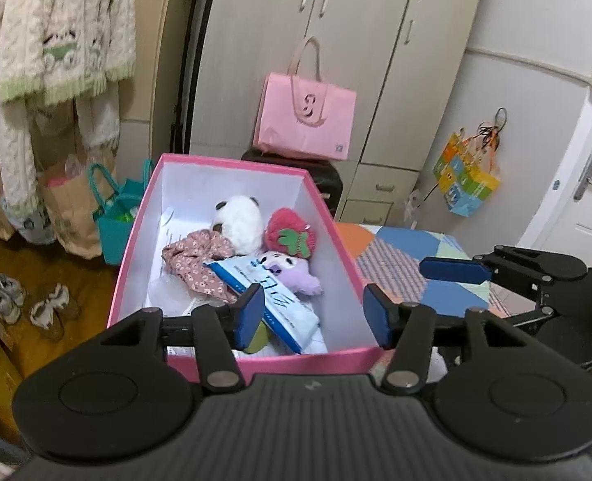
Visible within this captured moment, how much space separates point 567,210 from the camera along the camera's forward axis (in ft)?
2.381

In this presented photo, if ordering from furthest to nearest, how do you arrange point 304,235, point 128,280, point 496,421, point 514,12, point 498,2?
point 498,2
point 514,12
point 304,235
point 128,280
point 496,421

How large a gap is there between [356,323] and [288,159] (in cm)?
84.3

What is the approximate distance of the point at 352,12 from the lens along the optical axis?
83.2 centimetres

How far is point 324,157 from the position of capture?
100.5cm

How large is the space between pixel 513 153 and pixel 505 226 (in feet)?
0.831

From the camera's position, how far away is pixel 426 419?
4.7 centimetres

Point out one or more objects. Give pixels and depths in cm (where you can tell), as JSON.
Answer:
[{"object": "teal bag", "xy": [116, 215]}, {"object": "pink paper bag", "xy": [305, 116], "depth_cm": 94.9}, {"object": "floral cloth", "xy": [196, 261], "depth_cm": 29.5}, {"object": "blue-and-white wipes pack", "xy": [282, 306], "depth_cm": 30.1}, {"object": "patchwork bedspread", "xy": [406, 261], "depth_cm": 49.4}, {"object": "purple plush", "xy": [295, 273], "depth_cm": 35.2}]

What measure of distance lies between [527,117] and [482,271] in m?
0.939

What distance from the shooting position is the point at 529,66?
0.693m

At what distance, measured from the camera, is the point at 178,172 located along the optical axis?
380mm

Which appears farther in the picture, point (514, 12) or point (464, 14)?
point (464, 14)

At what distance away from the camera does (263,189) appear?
42.1 cm

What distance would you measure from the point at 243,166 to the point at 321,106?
67.2 cm

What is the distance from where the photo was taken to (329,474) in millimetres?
37

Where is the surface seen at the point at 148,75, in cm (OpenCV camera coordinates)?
(-55.7, -59.7, 92.3)

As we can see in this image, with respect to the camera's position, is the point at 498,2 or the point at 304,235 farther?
the point at 498,2

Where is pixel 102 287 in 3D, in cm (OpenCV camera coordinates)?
(-76.0, 19.7, 102.0)
